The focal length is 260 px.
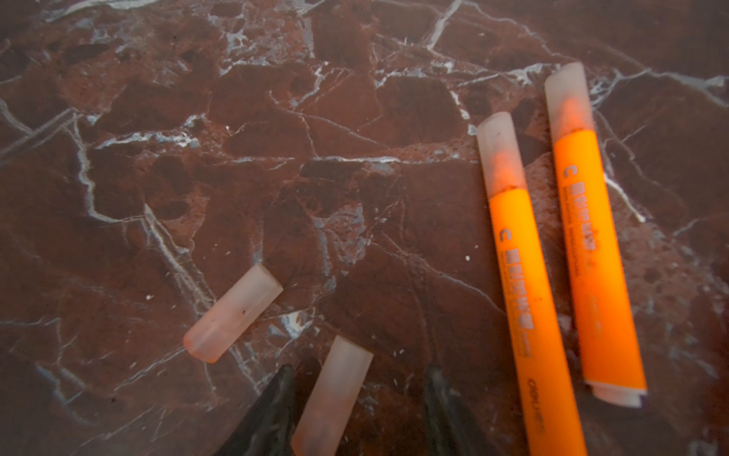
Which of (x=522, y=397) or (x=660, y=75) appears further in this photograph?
(x=660, y=75)

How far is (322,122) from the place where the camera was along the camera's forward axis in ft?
0.44

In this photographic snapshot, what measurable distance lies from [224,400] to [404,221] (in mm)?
99

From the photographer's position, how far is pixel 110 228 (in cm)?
12.2

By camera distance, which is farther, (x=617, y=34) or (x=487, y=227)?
(x=617, y=34)

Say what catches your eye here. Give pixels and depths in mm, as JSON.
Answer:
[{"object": "pen cap", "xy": [330, 398], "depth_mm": 97}]

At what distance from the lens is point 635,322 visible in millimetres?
101

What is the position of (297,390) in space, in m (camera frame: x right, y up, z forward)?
(-0.022, -0.058, 0.099)

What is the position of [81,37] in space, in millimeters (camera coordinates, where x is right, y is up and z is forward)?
(-172, 114, 162)

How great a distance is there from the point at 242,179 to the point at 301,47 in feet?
0.28

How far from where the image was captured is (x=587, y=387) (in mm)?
95

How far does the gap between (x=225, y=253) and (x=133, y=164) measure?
7.1 centimetres

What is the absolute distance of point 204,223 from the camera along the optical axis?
4.76 inches

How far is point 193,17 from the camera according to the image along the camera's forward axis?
163 mm

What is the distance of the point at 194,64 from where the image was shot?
0.15 meters

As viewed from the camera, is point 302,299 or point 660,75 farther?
point 660,75

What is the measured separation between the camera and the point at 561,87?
0.399ft

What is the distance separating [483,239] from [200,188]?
136 mm
